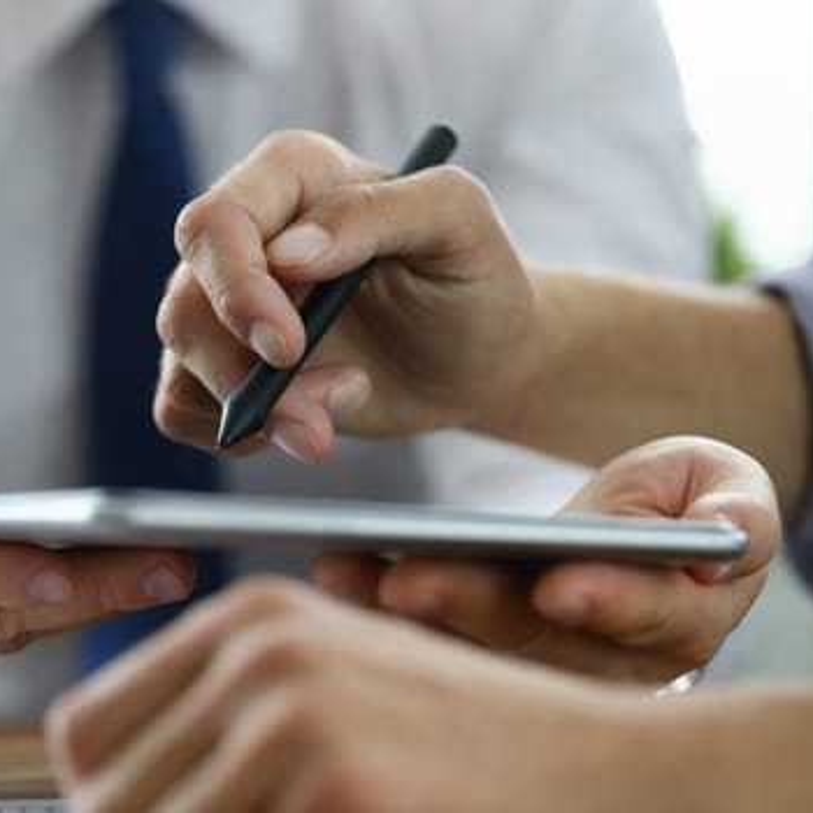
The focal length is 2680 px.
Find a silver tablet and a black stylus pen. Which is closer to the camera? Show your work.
Silver tablet: pixel (317, 523), depth ~ 64.6 cm
Black stylus pen: pixel (314, 317), depth ~ 94.0 cm
Comparison: 64.6 < 94.0
Closer to the camera: silver tablet
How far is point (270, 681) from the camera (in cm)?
59.8
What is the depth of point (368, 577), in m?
0.750
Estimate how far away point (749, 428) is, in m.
1.195
